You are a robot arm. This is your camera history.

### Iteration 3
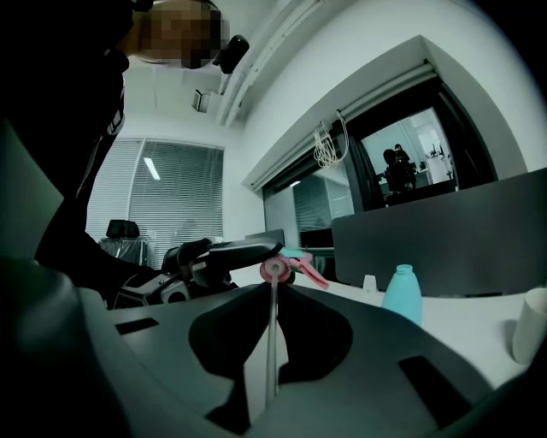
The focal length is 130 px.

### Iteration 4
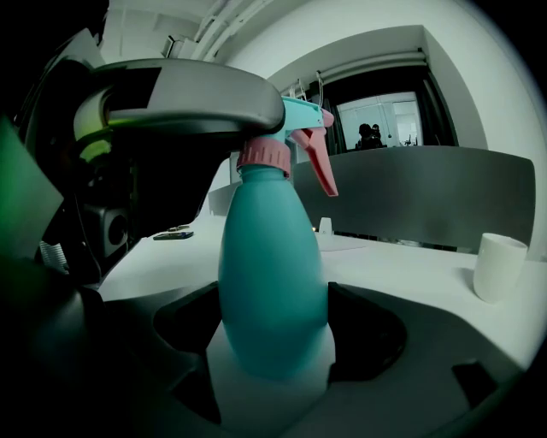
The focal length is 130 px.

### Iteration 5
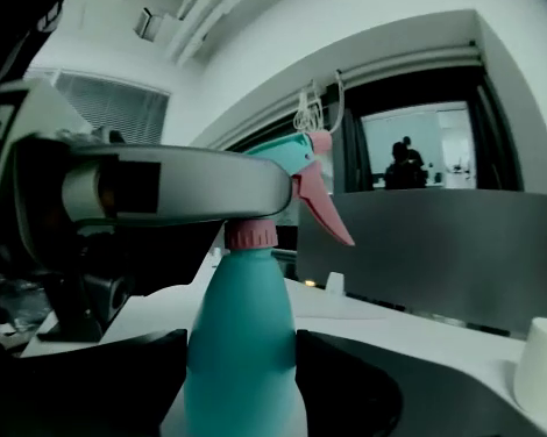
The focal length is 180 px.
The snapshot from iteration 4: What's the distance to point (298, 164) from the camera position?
about 44.6 cm
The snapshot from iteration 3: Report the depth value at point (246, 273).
about 72.7 cm
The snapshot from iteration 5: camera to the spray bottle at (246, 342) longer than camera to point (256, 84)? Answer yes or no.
no
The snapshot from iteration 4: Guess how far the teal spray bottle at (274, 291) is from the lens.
about 5.6 cm
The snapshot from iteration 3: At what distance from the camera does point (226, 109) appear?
about 146.0 cm
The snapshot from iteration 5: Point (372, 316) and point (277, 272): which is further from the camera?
point (372, 316)
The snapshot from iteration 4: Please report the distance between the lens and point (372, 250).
about 25.4 cm
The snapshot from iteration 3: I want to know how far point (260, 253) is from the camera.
about 12.5 cm
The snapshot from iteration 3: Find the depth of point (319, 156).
about 81.4 cm
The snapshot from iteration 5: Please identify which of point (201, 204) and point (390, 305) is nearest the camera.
point (201, 204)
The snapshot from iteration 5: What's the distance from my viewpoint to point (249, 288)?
about 7.3 cm
